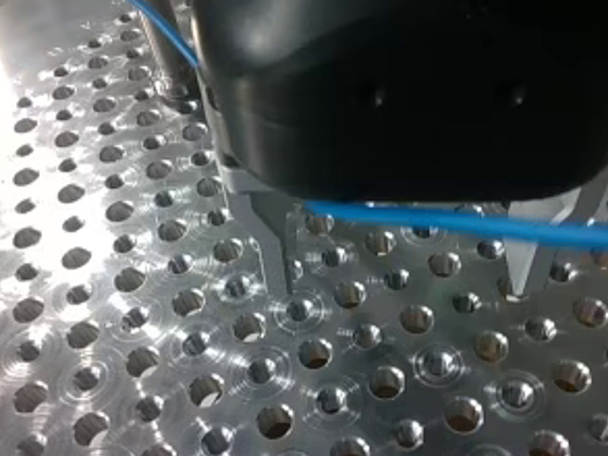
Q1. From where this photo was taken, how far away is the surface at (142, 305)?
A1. 18.0 centimetres.

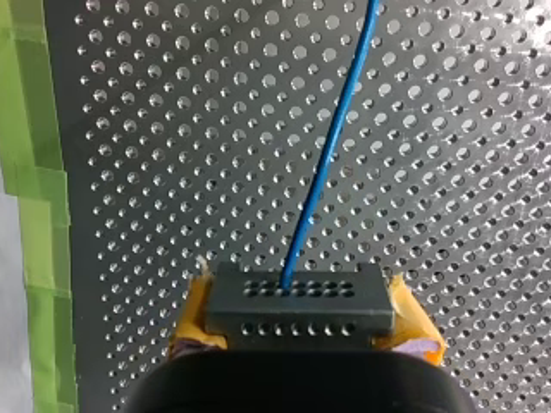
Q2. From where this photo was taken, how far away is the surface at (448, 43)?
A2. 33.9 centimetres.

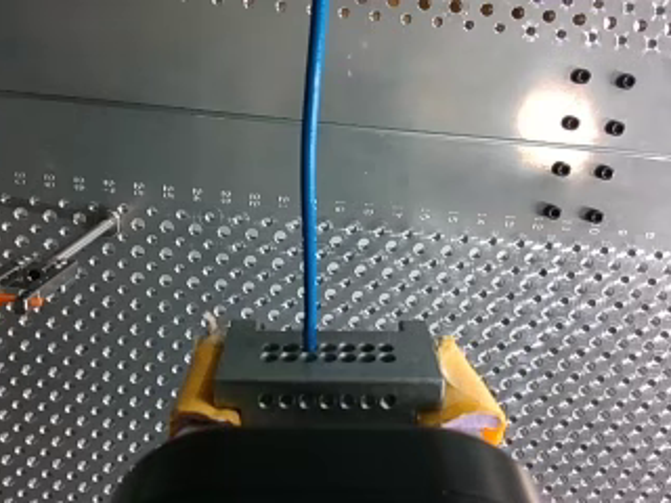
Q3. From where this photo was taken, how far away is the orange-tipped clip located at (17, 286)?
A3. 30.6 centimetres.

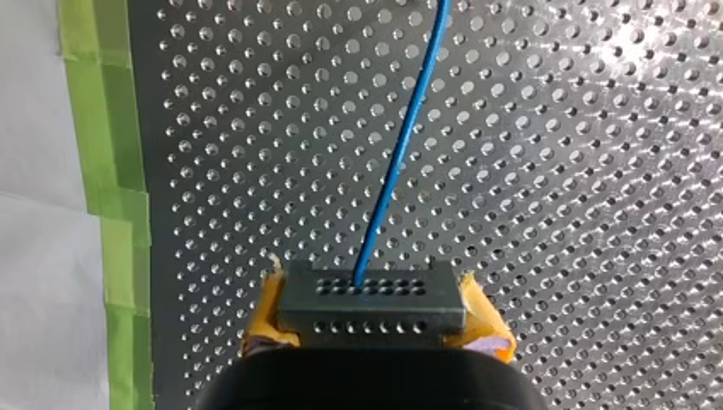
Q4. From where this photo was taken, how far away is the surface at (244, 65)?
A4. 35.5 centimetres.

